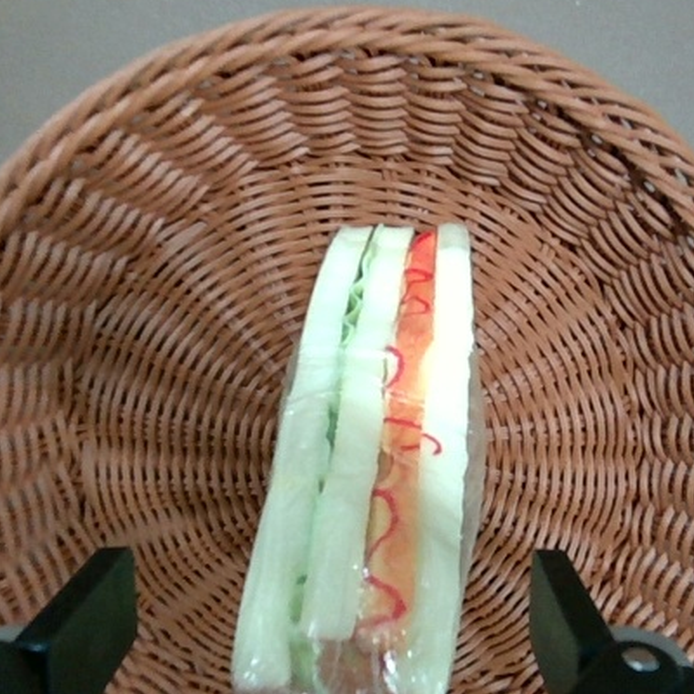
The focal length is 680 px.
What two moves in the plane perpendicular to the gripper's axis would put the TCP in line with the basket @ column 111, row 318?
left by 9.1 cm, then up by 4.6 cm
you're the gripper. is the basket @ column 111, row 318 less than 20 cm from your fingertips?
yes
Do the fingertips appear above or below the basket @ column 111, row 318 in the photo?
below
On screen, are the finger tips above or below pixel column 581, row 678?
above
